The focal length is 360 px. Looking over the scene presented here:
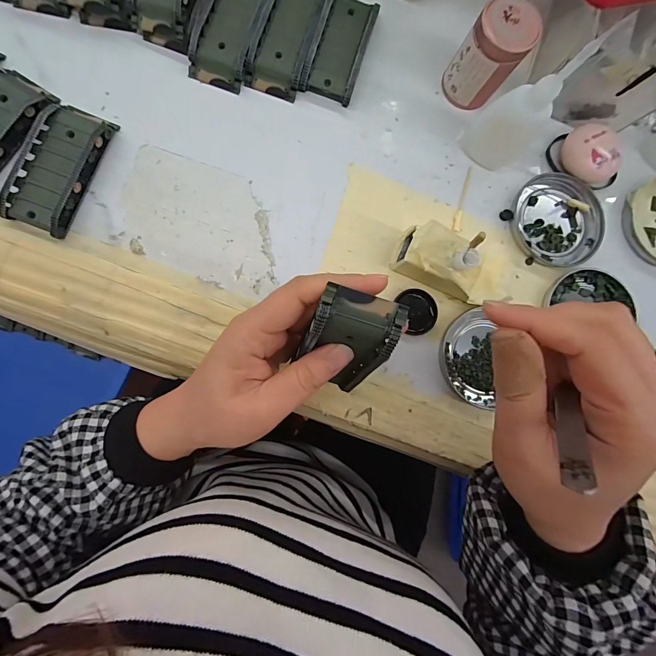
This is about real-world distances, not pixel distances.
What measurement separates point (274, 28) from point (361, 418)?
1.046 feet

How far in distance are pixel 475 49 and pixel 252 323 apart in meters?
0.262

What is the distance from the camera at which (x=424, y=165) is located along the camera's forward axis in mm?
302

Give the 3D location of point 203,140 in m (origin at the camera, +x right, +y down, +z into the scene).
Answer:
(-0.101, -0.152, 0.278)

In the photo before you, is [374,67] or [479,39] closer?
[479,39]

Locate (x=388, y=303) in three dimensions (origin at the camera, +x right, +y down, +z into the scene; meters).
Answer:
(0.030, -0.012, 0.181)

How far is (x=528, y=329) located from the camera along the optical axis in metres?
0.162

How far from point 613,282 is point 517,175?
0.395 ft

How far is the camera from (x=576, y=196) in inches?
12.56

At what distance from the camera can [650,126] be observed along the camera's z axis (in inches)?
13.02

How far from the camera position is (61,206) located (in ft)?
0.802

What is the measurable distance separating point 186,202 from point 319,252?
0.366 feet

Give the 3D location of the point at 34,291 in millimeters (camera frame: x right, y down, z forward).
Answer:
(-212, -27, 250)

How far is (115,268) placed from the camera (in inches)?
10.16

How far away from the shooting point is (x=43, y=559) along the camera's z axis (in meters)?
0.229

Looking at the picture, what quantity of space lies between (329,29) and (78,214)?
250mm

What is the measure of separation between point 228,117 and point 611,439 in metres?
0.320

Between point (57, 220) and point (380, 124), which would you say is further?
point (380, 124)

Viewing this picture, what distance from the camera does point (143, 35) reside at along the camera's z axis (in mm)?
270

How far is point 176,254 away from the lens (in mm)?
270

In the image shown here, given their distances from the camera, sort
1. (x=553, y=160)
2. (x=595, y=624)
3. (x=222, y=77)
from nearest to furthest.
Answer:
(x=595, y=624), (x=222, y=77), (x=553, y=160)

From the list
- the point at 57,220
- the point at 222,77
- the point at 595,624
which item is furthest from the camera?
the point at 222,77

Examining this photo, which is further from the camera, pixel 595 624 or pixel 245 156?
pixel 245 156
